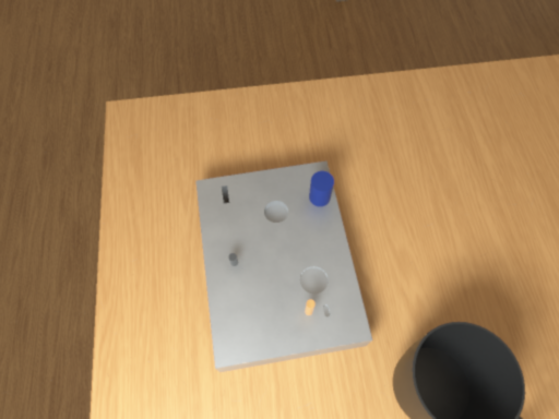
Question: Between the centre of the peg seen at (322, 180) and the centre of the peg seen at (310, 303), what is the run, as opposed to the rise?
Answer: 13.1cm

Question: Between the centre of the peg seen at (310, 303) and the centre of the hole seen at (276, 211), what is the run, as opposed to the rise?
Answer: 11.7cm

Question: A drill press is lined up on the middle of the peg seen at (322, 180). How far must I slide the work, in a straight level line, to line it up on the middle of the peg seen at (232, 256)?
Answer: 12.3cm

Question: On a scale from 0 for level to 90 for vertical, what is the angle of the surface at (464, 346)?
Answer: 86°

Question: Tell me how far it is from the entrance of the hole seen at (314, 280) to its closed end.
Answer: 0.5cm

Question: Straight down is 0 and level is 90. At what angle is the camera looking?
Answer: 25°

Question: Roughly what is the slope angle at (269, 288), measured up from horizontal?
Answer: 0°

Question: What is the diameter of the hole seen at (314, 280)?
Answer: 3.0cm

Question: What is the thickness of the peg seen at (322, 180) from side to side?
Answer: 2.5cm

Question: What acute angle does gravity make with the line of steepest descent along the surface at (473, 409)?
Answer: 6°

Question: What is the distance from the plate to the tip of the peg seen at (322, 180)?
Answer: 3.8cm

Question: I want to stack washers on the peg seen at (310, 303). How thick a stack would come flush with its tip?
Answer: 3.3cm

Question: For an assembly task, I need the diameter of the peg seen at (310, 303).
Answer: 0.8cm

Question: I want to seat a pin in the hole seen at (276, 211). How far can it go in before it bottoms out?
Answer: 1.0cm

